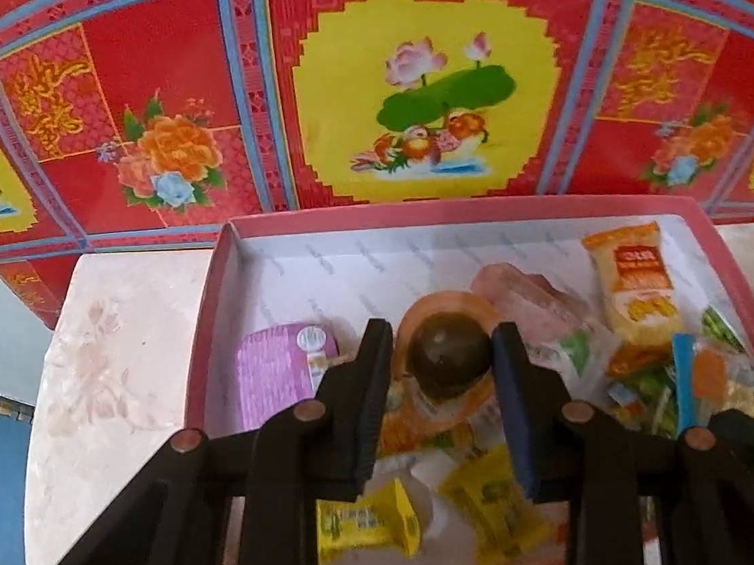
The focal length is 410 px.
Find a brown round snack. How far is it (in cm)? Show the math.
Position in the image: (449, 354)
Edges: (423, 320), (471, 386)
Size in pixels = √((471 - 423)² + (386 - 320)²) = 82 px
Actual size ≈ 2.4 cm
Depth = focal length · actual size / size in pixels = 410 · 2.4 / 82 = 12.0 cm
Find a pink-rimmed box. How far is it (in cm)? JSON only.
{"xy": [337, 266], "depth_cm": 21.2}
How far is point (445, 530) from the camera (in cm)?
13.1
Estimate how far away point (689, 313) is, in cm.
21.0
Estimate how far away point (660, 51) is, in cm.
16.4
